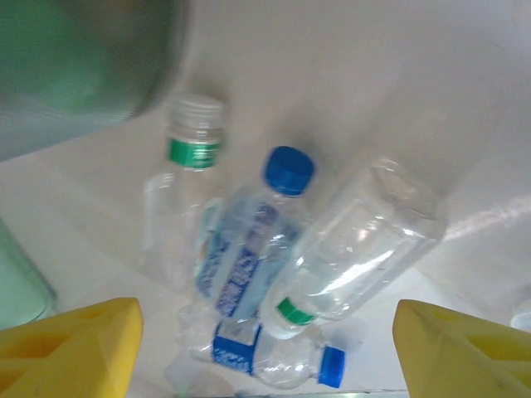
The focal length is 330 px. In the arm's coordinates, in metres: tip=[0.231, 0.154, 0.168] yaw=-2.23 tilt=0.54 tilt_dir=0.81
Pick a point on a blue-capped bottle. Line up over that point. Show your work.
Blue-capped bottle: at (250, 240)
Spot straight below the gripper: (361, 200)
Error right in the image ~ -0.071 m
Error up in the image ~ -0.047 m
Image right, in the arm's axes = (cos(yaw), sin(yaw)) = (cos(-2.23), sin(-2.23)) = (-0.612, -0.790)
Image up, in the arm's axes = (-sin(yaw), cos(yaw)) = (0.790, -0.612)
Move = error right * image right + error up * image up = -0.071 * (-0.612, -0.790) + (-0.047) * (0.790, -0.612) = (0.006, 0.085) m
Goal = tip + move = (0.231, 0.154) + (0.006, 0.085) = (0.237, 0.239) m
Distance to move = sqrt(0.006**2 + 0.085**2) = 0.085 m
Already lined up (within 0.02 m)? 0.085 >= 0.02, so no
